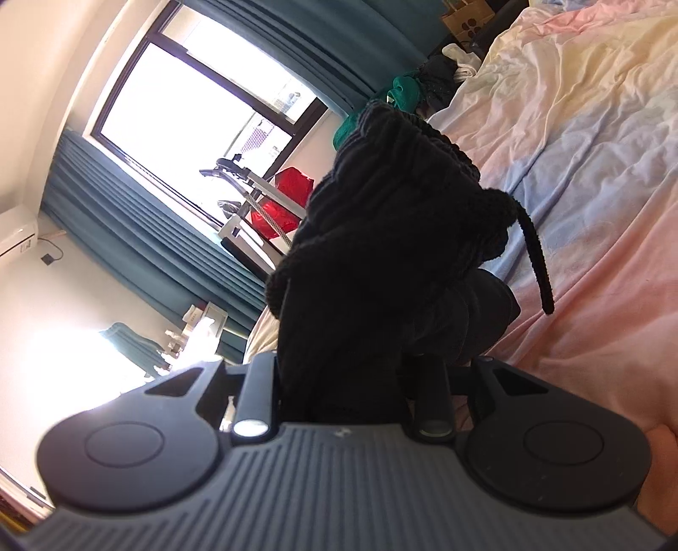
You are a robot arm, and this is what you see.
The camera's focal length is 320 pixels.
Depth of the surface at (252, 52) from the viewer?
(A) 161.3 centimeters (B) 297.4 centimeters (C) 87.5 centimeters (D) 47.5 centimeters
(A) 161.3 centimeters
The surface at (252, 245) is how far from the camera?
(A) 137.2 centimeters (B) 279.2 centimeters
(A) 137.2 centimeters
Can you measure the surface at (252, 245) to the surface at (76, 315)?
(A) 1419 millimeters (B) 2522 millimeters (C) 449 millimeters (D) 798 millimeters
(A) 1419 millimeters
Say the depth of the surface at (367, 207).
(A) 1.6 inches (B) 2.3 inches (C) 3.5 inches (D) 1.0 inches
(C) 3.5 inches
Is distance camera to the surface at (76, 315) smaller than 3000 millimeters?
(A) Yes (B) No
(A) Yes
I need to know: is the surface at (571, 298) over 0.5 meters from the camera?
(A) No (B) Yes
(A) No
